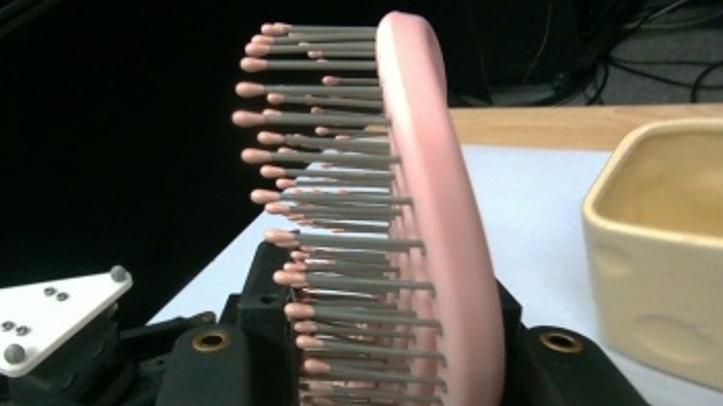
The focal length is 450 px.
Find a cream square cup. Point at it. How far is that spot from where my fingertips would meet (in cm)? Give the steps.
Where the fingertips would meet: pixel (349, 273), depth ~ 11.2 cm
Cream square cup: pixel (668, 198), depth ~ 24.1 cm
Ahead = object depth - fingertip depth = 24.1 - 11.2 = 12.9 cm
Right of the fingertips ~ 18.4 cm
Down from the fingertips ~ -3.3 cm
Distance = sqrt(ahead**2 + right**2 + down**2) = sqrt(12.9**2 + 18.4**2 + (-3.3)**2) = 22.7 cm
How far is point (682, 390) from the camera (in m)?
0.234
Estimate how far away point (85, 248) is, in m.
1.025
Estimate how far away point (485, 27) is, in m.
1.387
